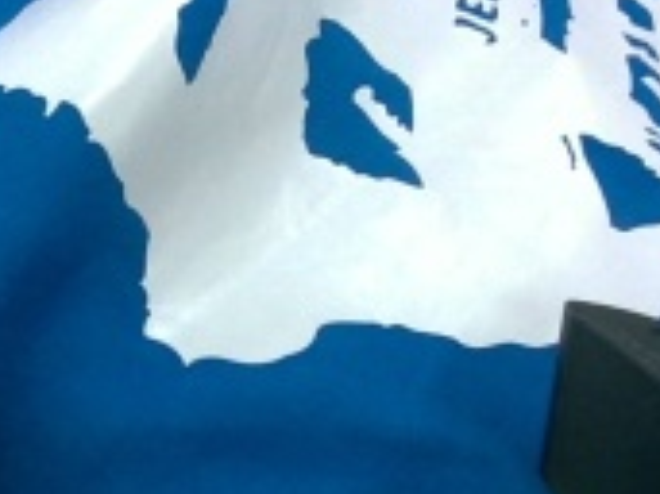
Between the surface at 623,28 and the surface at 129,403, which is at greater depth? -> the surface at 623,28
Judging from the image, how far is the surface at 623,28 from the surface at 167,434 in centimetres? -> around 11.1 cm
The surface at 206,102 further away than the surface at 36,418? Answer yes or no. -> yes
Does the surface at 368,59 or the surface at 167,434 sit farther from the camera? -> the surface at 368,59
The surface at 368,59 from the surface at 538,171, distance in centimetres? -> around 3.3 cm
